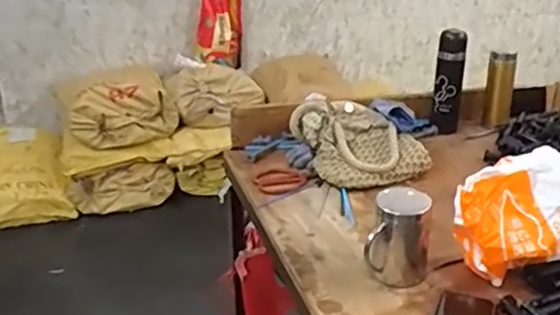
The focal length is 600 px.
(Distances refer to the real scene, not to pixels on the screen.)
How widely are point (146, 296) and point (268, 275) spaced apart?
0.80 meters

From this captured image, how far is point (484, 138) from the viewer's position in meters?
1.28

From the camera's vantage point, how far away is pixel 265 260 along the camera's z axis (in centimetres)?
124.3

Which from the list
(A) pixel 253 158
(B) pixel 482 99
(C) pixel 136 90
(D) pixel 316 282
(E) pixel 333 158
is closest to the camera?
(D) pixel 316 282

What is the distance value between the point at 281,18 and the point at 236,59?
291 millimetres

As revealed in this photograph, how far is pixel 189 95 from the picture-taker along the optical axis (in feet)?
7.76

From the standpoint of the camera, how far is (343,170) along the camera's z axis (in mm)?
1073

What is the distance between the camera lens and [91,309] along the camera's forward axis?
188.2 cm

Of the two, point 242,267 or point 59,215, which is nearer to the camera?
point 242,267

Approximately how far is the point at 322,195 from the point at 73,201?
5.074 ft

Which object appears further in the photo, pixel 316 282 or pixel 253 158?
pixel 253 158

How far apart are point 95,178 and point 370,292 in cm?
173.3

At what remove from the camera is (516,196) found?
780mm

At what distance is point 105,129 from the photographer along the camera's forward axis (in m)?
2.29

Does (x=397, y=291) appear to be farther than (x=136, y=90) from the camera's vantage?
No

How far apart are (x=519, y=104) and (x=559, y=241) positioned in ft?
2.63

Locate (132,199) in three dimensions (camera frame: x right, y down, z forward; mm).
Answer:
(-563, 161, 2423)

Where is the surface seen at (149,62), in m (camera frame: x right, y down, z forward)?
(-0.597, -0.443, 2.879)

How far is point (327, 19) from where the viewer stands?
2.72 m

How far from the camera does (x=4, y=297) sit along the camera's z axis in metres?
1.93

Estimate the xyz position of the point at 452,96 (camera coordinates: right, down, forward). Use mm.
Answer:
(376, -133, 1269)

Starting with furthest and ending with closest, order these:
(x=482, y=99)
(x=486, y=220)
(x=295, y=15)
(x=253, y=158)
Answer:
1. (x=295, y=15)
2. (x=482, y=99)
3. (x=253, y=158)
4. (x=486, y=220)

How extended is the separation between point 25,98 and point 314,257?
215.6cm
